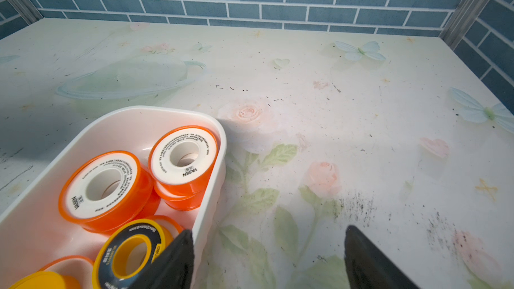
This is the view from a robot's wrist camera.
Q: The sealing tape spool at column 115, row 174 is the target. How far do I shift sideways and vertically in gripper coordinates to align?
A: It's 15.9 centimetres left and 4.5 centimetres down in the gripper's frame.
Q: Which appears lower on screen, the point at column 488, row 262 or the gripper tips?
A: The point at column 488, row 262 is lower in the frame.
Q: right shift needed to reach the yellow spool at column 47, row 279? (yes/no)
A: No.
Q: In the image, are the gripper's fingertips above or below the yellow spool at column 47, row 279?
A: In the image, the gripper's fingertips are above the yellow spool at column 47, row 279.
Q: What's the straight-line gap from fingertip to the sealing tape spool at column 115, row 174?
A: 19.1 centimetres from the fingertips.
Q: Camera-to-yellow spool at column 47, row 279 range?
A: The yellow spool at column 47, row 279 sits about 15.5 centimetres away.
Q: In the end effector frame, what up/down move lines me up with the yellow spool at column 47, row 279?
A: It's 8.5 centimetres down.
